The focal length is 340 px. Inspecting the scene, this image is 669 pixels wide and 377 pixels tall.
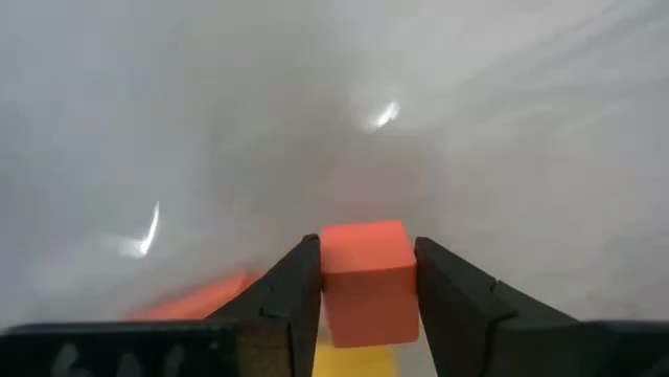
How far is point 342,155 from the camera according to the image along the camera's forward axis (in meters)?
0.135

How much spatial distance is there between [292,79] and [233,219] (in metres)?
0.060

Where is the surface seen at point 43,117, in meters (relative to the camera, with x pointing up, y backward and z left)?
(0.026, -0.118, 0.103)

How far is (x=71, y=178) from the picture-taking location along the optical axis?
124 mm

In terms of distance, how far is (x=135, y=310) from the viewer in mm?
143

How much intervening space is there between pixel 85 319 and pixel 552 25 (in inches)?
8.81

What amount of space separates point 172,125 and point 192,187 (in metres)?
0.024

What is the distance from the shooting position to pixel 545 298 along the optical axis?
0.552 ft

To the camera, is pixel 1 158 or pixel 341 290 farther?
pixel 1 158

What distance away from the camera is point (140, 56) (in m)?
0.116

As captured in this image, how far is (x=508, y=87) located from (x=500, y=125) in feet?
0.049

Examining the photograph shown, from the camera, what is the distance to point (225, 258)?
0.141 metres

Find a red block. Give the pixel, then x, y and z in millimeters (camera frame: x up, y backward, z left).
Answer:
[365,281], at (-25, -94, -8)

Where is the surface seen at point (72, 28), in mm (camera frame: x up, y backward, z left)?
(54, -111, 88)

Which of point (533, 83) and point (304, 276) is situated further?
point (533, 83)

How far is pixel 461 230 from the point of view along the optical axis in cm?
15.1

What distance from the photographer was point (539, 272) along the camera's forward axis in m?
0.163

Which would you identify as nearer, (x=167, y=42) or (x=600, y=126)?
(x=167, y=42)
